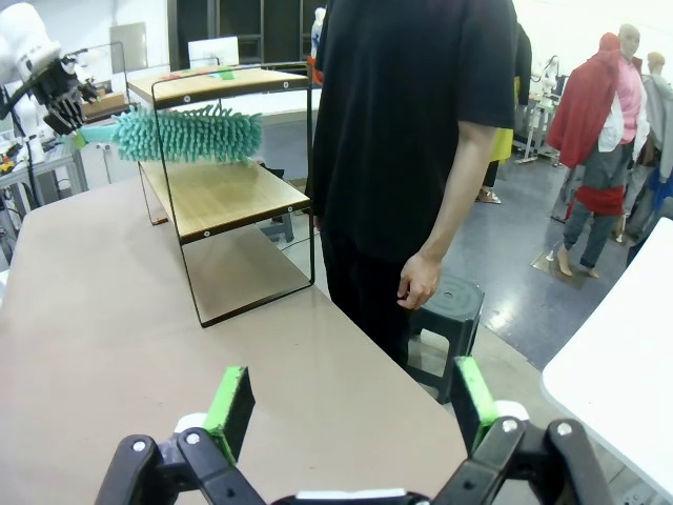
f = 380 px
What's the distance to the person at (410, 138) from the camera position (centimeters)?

Approximately 62.4 cm.

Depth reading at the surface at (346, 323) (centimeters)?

Approximately 57.6 cm.

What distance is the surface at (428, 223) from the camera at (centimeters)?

Approximately 70.6 cm.

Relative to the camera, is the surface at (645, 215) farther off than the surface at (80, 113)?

Yes.

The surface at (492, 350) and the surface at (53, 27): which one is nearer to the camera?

The surface at (492, 350).

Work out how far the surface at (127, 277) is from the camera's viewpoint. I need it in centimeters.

Approximately 65.4 cm.

